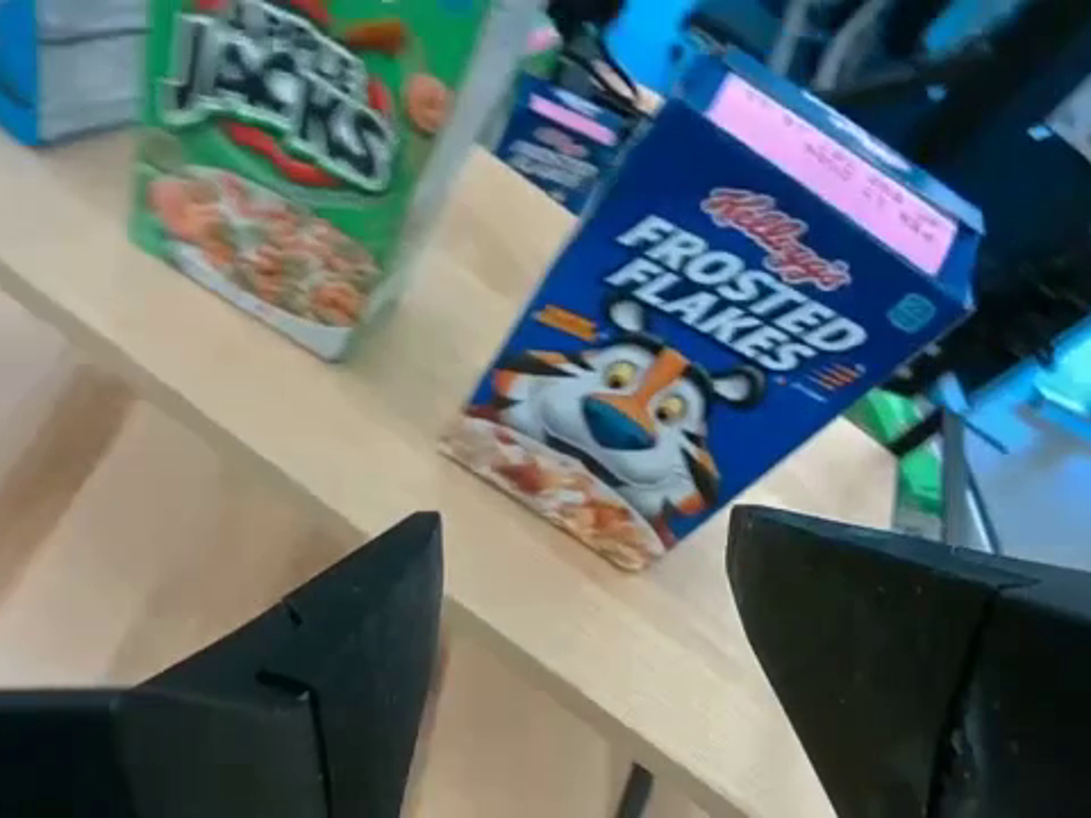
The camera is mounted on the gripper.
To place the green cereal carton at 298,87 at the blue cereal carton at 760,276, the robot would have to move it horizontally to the right in the image.
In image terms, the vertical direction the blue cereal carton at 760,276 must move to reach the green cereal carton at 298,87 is up.
